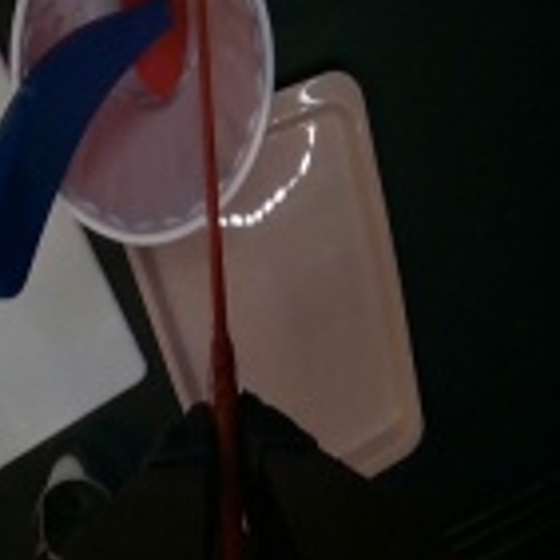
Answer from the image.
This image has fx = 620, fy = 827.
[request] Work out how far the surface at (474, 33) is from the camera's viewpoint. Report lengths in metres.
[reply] 0.413 metres
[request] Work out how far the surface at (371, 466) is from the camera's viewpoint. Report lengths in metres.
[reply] 0.482 metres
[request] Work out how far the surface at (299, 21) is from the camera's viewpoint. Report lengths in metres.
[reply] 0.387 metres
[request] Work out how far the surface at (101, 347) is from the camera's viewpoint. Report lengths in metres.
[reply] 0.412 metres
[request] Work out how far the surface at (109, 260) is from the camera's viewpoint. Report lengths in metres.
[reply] 0.398 metres
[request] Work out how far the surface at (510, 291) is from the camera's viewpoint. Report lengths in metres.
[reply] 0.471 metres
